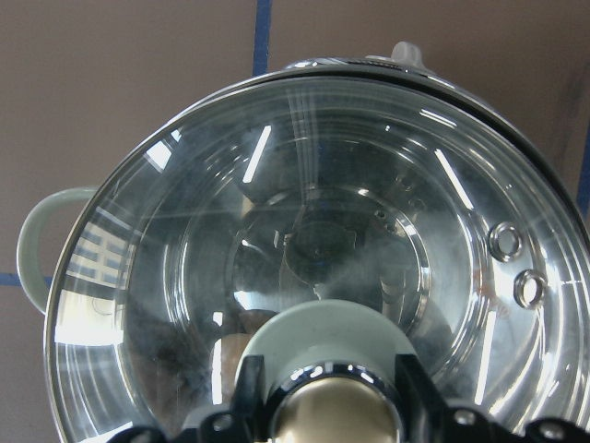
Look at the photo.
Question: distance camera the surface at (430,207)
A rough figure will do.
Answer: 10 inches

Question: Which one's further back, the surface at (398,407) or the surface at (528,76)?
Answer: The surface at (528,76)

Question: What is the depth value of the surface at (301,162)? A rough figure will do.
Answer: 10 inches

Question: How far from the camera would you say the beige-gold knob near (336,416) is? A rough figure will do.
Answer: 5 inches

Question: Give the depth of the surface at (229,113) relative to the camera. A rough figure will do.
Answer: 8 inches

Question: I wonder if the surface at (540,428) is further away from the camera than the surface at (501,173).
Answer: No

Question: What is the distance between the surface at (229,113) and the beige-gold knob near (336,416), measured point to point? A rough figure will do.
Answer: 5 inches

